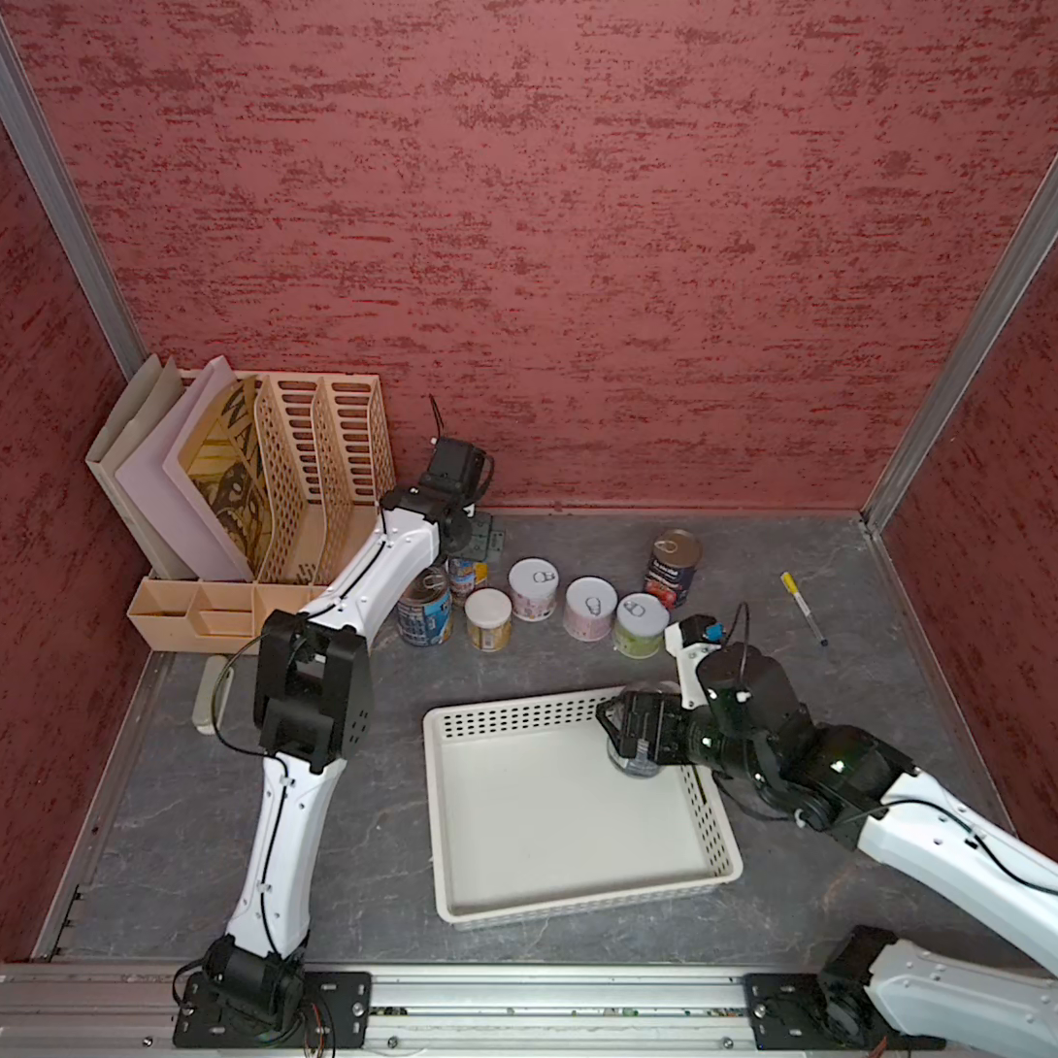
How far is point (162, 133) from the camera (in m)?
0.806
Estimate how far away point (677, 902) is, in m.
0.825
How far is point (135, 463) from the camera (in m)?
0.883
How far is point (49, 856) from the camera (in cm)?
86.4
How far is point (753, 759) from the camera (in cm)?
57.4
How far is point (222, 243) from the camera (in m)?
0.903
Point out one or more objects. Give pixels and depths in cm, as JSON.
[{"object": "yellow labelled tall can", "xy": [470, 572], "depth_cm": 104.1}, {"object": "dark red labelled can", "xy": [677, 550], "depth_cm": 103.9}, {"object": "white perforated plastic basket", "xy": [533, 813], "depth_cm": 90.1}, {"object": "beige plastic file organizer", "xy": [332, 438], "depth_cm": 110.1}, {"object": "brown patterned magazine", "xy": [222, 457], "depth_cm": 98.4}, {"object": "small yellow can white lid", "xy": [488, 611], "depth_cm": 101.3}]
